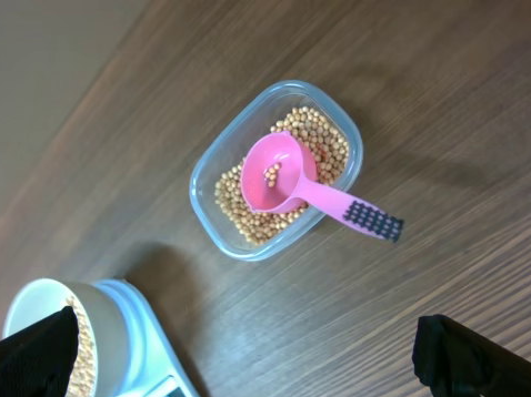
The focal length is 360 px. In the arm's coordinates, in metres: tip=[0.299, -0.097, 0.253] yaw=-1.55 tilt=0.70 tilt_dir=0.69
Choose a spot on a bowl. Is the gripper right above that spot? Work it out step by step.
Bowl: at (291, 93)
Going straight down, the gripper lands at: (386, 264)
Gap right in the image ≈ -0.067 m
Gap up in the image ≈ 0.151 m
Image right, in the arm's axes = (cos(yaw), sin(yaw)) = (cos(-1.55), sin(-1.55)) = (0.021, -1.000)
Image up, in the arm's axes = (-sin(yaw), cos(yaw)) = (1.000, 0.021)
Move = gap right * image right + gap up * image up = -0.067 * (0.021, -1.000) + 0.151 * (1.000, 0.021) = (0.150, 0.070) m
Target = tip + move = (0.299, -0.097) + (0.150, 0.070) = (0.449, -0.027) m
Length of the move = sqrt(0.150^2 + 0.070^2) = 0.166 m
Lined up (within 0.02 m)? 0.166 >= 0.02, so no
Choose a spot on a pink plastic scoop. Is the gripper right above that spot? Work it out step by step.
Pink plastic scoop: at (276, 149)
Going straight down, the gripper lands at: (386, 264)
Gap right in the image ≈ -0.092 m
Gap up in the image ≈ 0.109 m
Image right, in the arm's axes = (cos(yaw), sin(yaw)) = (cos(-1.55), sin(-1.55)) = (0.021, -1.000)
Image up, in the arm's axes = (-sin(yaw), cos(yaw)) = (1.000, 0.021)
Move = gap right * image right + gap up * image up = -0.092 * (0.021, -1.000) + 0.109 * (1.000, 0.021) = (0.107, 0.094) m
Target = tip + move = (0.299, -0.097) + (0.107, 0.094) = (0.406, -0.003) m
Length of the move = sqrt(0.107^2 + 0.094^2) = 0.142 m
Lined up (within 0.02 m)? 0.142 >= 0.02, so no
